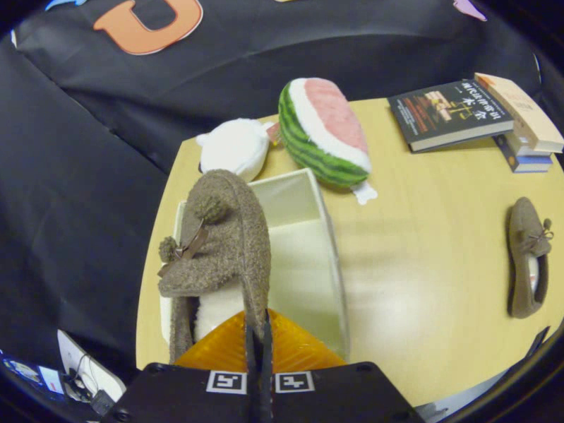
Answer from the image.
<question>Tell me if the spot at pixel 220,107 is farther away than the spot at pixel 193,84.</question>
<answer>yes</answer>
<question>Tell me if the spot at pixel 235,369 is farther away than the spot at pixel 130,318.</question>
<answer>no</answer>
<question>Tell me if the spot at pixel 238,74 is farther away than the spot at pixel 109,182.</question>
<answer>no</answer>
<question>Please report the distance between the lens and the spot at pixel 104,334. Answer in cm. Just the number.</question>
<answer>59.4</answer>
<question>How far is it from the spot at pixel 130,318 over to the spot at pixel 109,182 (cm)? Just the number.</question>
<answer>67.9</answer>
